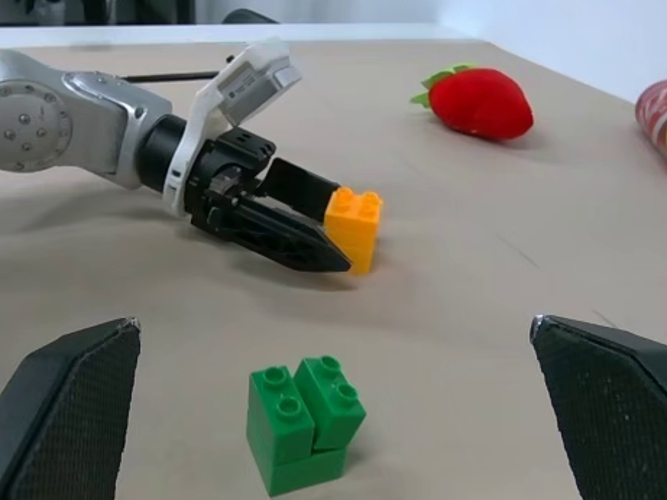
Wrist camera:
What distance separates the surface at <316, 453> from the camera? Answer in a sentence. It's about 20.8 centimetres away.
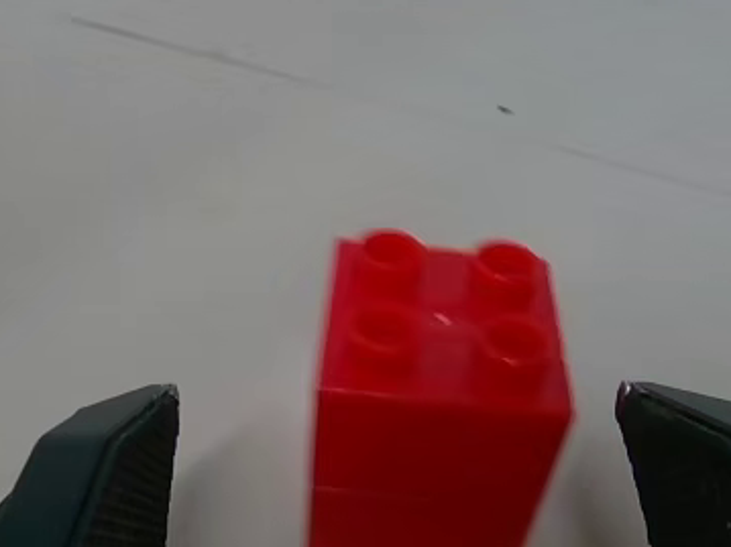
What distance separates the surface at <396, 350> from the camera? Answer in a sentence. It's about 9.2 centimetres away.
